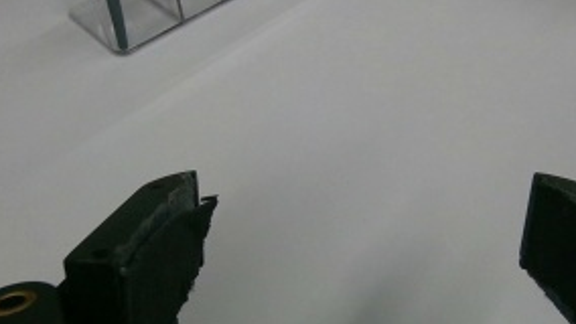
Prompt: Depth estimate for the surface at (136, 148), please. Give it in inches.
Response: 8 in

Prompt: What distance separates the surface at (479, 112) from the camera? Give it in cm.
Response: 23 cm

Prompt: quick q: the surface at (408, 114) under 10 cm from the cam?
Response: no

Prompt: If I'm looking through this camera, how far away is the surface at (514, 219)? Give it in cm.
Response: 19 cm

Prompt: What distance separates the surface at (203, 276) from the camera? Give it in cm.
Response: 18 cm

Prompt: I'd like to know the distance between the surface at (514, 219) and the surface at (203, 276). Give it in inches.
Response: 5 in

